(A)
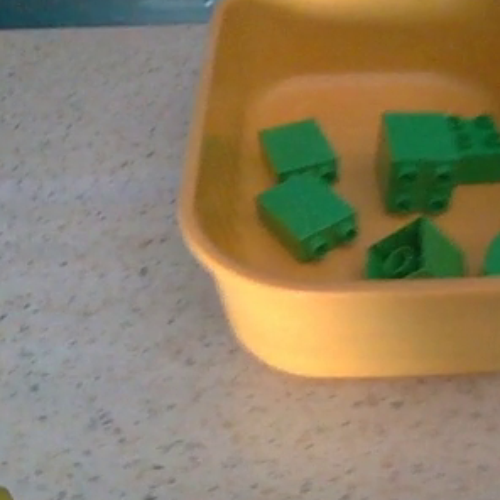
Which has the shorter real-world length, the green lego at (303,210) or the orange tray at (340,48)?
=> the green lego
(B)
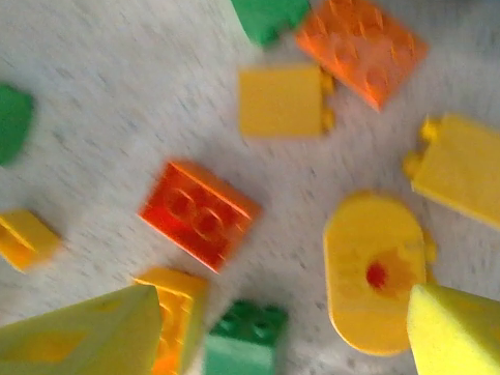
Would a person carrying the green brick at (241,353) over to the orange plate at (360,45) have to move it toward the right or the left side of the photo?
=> right
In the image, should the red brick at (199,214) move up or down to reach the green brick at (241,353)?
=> down
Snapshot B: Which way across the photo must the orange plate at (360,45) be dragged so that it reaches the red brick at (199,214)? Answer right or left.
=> left
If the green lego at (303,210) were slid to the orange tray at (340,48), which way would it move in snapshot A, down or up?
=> up
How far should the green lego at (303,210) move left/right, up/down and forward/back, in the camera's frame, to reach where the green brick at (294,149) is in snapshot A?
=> 6 mm left, 34 mm up, 33 mm forward
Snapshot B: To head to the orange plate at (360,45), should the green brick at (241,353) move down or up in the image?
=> up
